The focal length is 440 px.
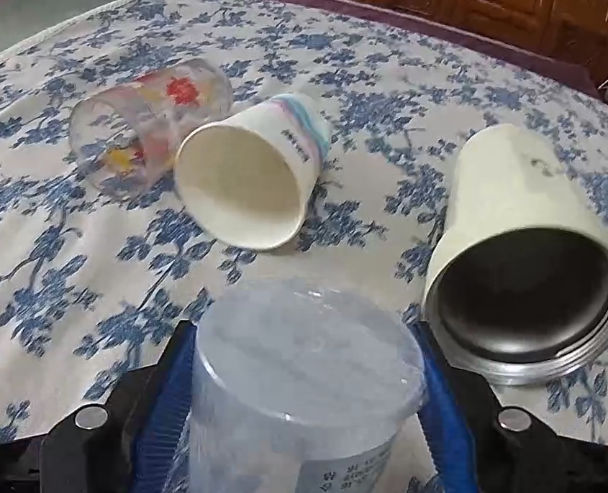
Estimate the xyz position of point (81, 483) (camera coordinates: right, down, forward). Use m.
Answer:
(-0.036, 0.040, 0.059)

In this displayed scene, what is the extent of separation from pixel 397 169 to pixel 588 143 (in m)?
0.267

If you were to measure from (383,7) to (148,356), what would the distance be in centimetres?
119.7

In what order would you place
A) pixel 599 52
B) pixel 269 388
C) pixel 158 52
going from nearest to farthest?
pixel 269 388 → pixel 158 52 → pixel 599 52

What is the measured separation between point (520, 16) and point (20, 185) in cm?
121.2

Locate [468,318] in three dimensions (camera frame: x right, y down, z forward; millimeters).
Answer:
(77, 34, 198)

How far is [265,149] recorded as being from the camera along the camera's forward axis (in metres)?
0.204

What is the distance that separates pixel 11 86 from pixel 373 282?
1.255ft

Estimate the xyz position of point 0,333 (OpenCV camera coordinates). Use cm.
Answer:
(-14.5, 4.4, 17.3)

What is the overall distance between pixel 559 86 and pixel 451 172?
14.36 inches

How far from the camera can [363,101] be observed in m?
0.378

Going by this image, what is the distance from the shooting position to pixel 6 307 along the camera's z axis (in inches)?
7.25

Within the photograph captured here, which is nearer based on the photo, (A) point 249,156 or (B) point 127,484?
(B) point 127,484

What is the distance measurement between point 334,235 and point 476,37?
1012mm

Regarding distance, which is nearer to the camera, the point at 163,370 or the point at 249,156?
the point at 163,370

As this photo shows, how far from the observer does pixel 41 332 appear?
7.02 inches

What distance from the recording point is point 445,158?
0.327 metres

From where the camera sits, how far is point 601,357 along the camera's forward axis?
0.676ft

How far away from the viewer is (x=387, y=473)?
0.158 meters

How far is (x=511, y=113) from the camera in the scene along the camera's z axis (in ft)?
1.362

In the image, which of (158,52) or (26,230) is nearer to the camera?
(26,230)

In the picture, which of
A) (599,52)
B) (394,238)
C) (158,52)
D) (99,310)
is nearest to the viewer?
(99,310)

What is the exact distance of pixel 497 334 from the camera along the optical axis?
0.200 meters
